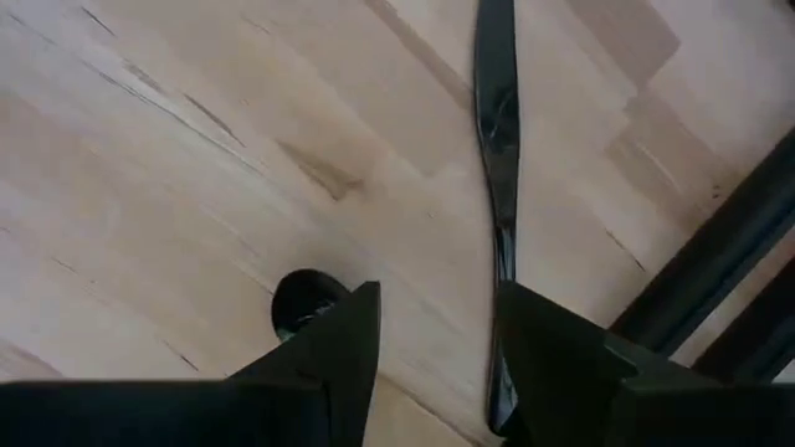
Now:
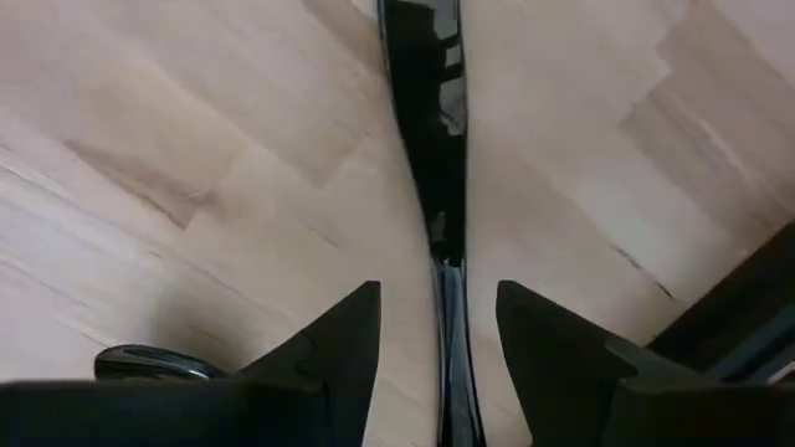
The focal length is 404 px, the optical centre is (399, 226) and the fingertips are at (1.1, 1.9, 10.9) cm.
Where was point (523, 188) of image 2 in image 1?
[550, 187]
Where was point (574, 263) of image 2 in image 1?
[581, 242]
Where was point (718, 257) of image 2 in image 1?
[669, 242]
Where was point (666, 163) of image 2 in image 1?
[633, 178]
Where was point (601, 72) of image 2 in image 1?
[592, 121]
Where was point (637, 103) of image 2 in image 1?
[613, 140]
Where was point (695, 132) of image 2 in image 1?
[647, 161]
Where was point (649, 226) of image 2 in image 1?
[626, 218]
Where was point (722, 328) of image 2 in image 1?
[676, 288]
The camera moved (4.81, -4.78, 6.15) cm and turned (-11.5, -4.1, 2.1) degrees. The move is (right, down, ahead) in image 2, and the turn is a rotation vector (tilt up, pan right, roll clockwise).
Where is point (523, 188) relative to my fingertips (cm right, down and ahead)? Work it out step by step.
Same point in image 1: (550, 187)
Lens distortion: small
Without the rotation = (550, 187) rotated by (11.5, 4.1, -2.1) degrees = (588, 93)
Shift in y = 93 - 188 = -95 px
Pixels from centre = 93 - 226 = -133 px
Depth = (focal length × move down - pixels from centre × move ahead) / shift = (404 × (-4.78) - (-133) × 6.15) / (-95) = (-1931.12 - (-817.95)) / (-95) = -1113.17 / (-95) = 11.7 cm
Right of the camera = (x - centre x) × depth / focal length = (523 - 399) × 11.7 / 404 = 3.6 cm
Down from the camera = (y - centre y) × depth / focal length = (188 - 226) × 11.7 / 404 = -1.1 cm
Offset = (right, down, depth) - fingertips = (3.6, -1.1, 11.7) - (1.1, 1.9, 10.9) = (2.5, -3.0, 0.8) cm
Would the fingertips close on that exact spot? no
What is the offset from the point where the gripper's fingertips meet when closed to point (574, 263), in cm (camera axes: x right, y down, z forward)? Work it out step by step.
Same point in image 1: (581, 242)
Lens distortion: small
Without the rotation = (581, 242) rotated by (11.5, 4.1, -2.1) degrees = (619, 152)
Shift in y = 152 - 263 = -111 px
Pixels from centre = 152 - 226 = -74 px
Depth = (focal length × move down - pixels from centre × move ahead) / shift = (404 × (-4.78) - (-74) × 6.15) / (-111) = (-1931.12 - (-455.1)) / (-111) = -1476.02 / (-111) = 13.3 cm
Right of the camera = (x - centre x) × depth / focal length = (574 - 399) × 13.3 / 404 = 5.8 cm
Down from the camera = (y - centre y) × depth / focal length = (263 - 226) × 13.3 / 404 = 1.2 cm
Offset = (right, down, depth) - fingertips = (5.8, 1.2, 13.3) - (1.1, 1.9, 10.9) = (4.7, -0.7, 2.4) cm
Would the fingertips close on that exact spot? no
